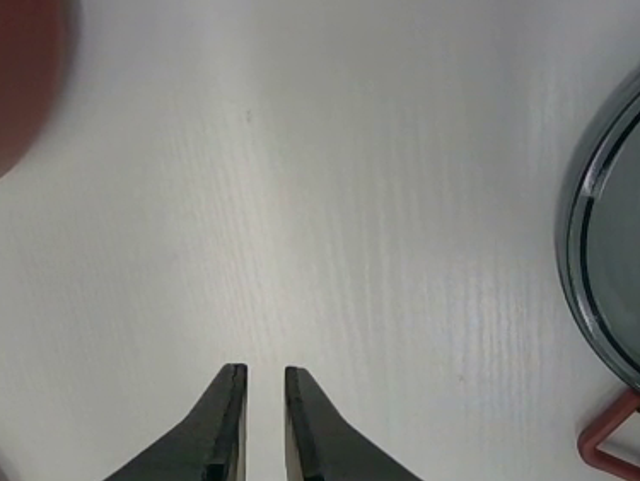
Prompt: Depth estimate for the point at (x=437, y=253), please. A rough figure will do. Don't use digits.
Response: Twenty-six centimetres

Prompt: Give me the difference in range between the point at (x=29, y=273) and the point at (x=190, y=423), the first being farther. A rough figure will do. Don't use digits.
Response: Nineteen centimetres

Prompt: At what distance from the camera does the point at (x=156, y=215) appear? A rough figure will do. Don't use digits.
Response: Twenty-eight centimetres

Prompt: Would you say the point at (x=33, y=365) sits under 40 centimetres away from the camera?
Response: Yes

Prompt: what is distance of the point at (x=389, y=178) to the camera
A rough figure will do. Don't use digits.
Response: Twenty-five centimetres

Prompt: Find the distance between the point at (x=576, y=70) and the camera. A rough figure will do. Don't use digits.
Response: Twenty-three centimetres

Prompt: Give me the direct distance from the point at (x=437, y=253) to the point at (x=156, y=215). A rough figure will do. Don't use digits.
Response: Eleven centimetres

